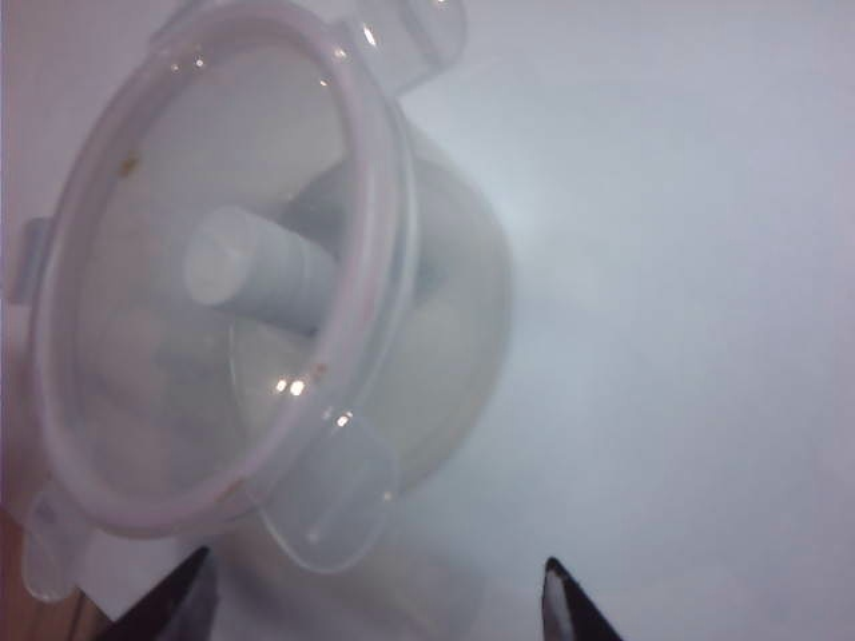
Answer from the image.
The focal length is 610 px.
### Which side would I find the lid on relative to my fingers, left or right?
left

### How far ahead, along the approach direction, is the lid from the gripper fingers?
about 10.0 centimeters

